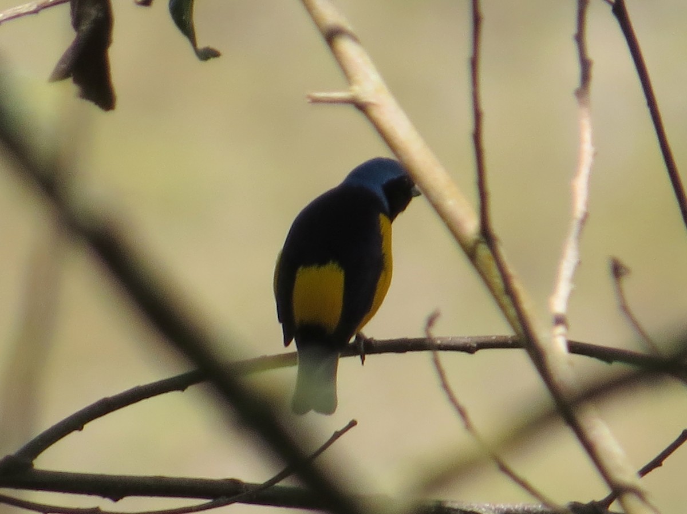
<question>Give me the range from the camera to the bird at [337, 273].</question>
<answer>0.574 m</answer>
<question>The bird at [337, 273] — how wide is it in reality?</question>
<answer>0.049 m</answer>
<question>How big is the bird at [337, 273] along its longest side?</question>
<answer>0.116 m</answer>
